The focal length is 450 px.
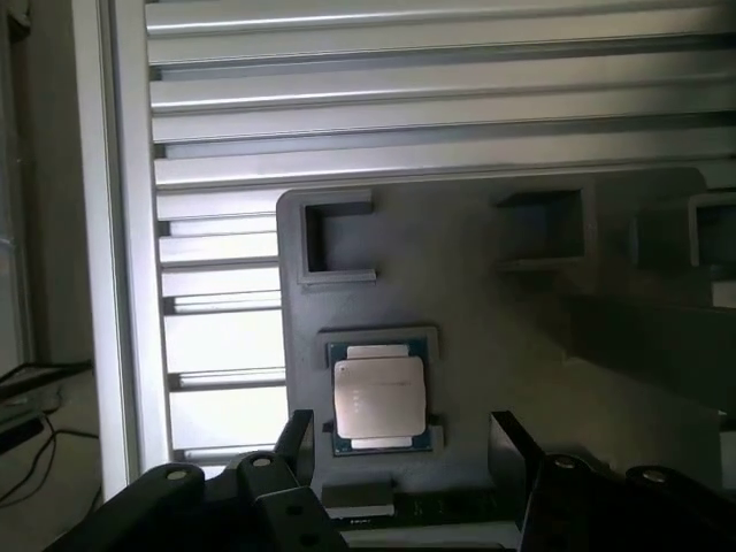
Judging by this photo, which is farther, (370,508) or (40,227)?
(40,227)

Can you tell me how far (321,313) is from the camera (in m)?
0.225

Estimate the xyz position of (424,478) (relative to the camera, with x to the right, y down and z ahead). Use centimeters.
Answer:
(2.9, 9.9, 22.5)

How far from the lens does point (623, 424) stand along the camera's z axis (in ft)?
0.745

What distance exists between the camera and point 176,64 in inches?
9.06

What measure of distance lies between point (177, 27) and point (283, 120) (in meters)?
0.073

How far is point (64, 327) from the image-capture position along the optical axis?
41.36 inches

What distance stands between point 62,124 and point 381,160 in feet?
3.698

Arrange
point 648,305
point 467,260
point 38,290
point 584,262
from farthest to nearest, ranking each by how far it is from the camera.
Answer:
point 38,290 > point 467,260 > point 584,262 > point 648,305

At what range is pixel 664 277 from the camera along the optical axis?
8.84 inches

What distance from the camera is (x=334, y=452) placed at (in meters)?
0.215

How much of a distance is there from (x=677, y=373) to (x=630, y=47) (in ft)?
0.577

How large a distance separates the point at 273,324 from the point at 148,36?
0.162 m

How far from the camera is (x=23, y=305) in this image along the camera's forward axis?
964mm

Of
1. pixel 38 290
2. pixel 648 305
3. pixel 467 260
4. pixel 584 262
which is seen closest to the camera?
pixel 648 305

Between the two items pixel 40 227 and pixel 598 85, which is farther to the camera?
pixel 40 227

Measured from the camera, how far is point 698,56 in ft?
0.751

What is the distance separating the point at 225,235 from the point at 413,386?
4.74 inches

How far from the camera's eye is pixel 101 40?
0.753ft

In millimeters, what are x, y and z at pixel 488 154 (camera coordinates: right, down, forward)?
(62, -65, 230)

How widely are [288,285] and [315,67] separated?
0.114 m

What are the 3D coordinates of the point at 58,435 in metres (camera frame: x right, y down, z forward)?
(-0.738, 0.368, 1.068)

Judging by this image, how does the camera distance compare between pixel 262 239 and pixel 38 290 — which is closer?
pixel 262 239
